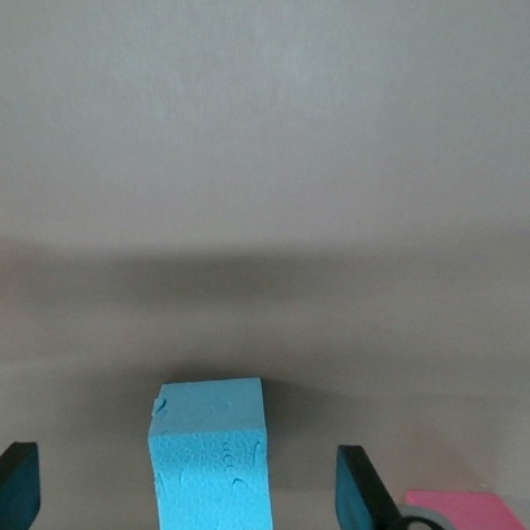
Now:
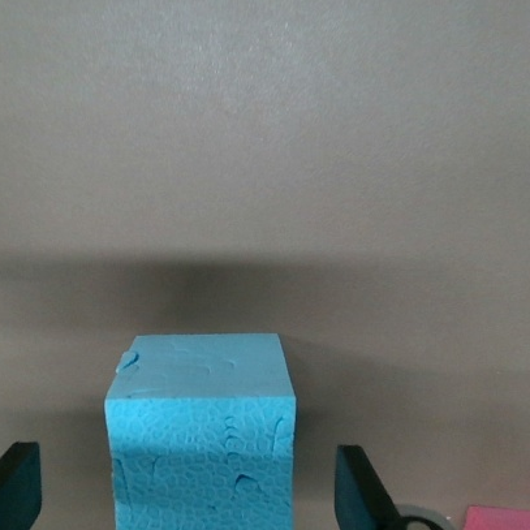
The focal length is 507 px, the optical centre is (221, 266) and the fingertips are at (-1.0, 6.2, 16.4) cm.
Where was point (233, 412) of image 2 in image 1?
[228, 440]
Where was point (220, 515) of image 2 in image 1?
[224, 504]
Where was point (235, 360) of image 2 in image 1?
[229, 401]
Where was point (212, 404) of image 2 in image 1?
[215, 436]
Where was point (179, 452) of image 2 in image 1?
[195, 466]
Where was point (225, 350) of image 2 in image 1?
[223, 394]
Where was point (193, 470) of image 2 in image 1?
[205, 477]
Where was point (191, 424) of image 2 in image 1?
[202, 449]
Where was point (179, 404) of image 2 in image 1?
[193, 437]
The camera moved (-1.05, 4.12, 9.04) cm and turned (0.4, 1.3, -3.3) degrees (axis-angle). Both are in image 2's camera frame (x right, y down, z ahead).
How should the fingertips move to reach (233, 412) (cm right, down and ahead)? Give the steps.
Match in image 1: (228, 440)
Lens distortion: small
Without the rotation = (228, 440) rotated by (-0.4, -1.3, 3.3) degrees = (206, 444)
Disparity in y = 444 - 412 = 32 px
Pixels from centre = 444 - 266 = 178 px
Depth = (focal length · move down - pixels from centre · move ahead) / disparity = (507 · 4.12 - 178 · 9.04) / 32 = (2088.84 - 1609.12) / 32 = 479.72 / 32 = 15.0 cm
Right of the camera = (x - centre x) · depth / focal length = (233 - 221) · 15.0 / 507 = 0.4 cm
Down from the camera = (y - centre y) · depth / focal length = (412 - 266) · 15.0 / 507 = 4.3 cm
Offset = (right, down, depth) - fingertips = (0.4, 4.3, 15.0) - (-1.0, 6.2, 16.4) = (1.4, -1.9, -1.4) cm
Between the fingers? no
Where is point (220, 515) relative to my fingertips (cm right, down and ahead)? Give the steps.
Match in image 1: (224, 504)
Lens distortion: small
Without the rotation = (224, 504) rotated by (-0.4, -1.3, 3.3) degrees = (199, 508)
Disparity in x = 199 - 220 = -21 px
Pixels from centre = 199 - 221 = -22 px
Depth = (focal length · move right - pixels from centre · move ahead) / disparity = (507 · (-1.05) - (-22) · 9.04) / (-21) = (-532.35 - (-198.88)) / (-21) = -333.47 / (-21) = 15.9 cm
Right of the camera = (x - centre x) · depth / focal length = (220 - 221) · 15.9 / 507 = 0.0 cm
Down from the camera = (y - centre y) · depth / focal length = (515 - 266) · 15.9 / 507 = 7.8 cm
Offset = (right, down, depth) - fingertips = (0.0, 7.8, 15.9) - (-1.0, 6.2, 16.4) = (1.0, 1.6, -0.5) cm
Between the fingers? maybe
